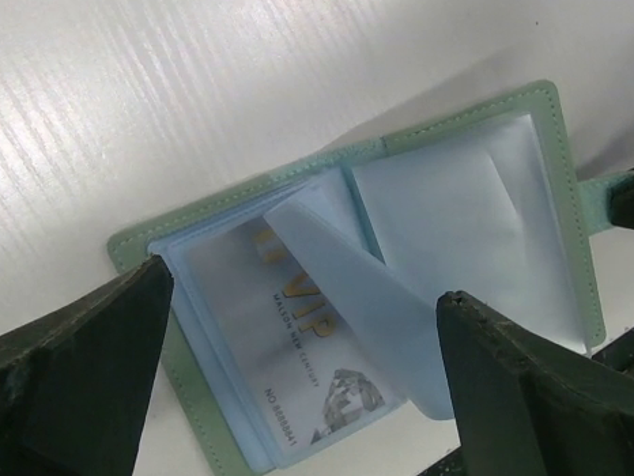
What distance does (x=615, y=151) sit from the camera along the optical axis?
8.66 inches

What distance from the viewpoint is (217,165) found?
0.180 metres

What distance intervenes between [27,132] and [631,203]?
199 millimetres

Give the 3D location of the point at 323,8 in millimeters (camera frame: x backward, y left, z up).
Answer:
(-180, -2, 78)

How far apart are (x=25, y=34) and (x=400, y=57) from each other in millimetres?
121

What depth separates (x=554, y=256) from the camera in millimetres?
191

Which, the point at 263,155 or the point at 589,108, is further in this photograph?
the point at 589,108

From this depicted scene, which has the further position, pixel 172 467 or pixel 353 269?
pixel 172 467

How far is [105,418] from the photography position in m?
0.111

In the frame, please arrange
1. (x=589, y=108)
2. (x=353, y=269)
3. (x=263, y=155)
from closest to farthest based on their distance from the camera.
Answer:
(x=353, y=269), (x=263, y=155), (x=589, y=108)

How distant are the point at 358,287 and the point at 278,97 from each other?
71 mm

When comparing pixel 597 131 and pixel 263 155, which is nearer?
pixel 263 155

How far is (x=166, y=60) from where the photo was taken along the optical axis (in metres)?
0.170

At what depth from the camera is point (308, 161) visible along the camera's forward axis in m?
0.187

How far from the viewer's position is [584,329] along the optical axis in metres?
0.199

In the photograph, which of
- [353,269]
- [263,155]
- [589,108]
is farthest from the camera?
[589,108]

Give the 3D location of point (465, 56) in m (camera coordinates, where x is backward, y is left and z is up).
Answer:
(-0.195, -0.055, 0.067)

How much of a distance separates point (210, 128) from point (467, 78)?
0.316 ft

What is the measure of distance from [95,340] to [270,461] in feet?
0.387

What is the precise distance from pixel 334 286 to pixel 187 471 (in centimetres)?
9.6

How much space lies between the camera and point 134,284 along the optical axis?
13.6cm

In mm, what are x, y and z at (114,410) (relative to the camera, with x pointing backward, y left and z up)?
(-115, 44, -37)

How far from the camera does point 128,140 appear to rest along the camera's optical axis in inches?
6.76
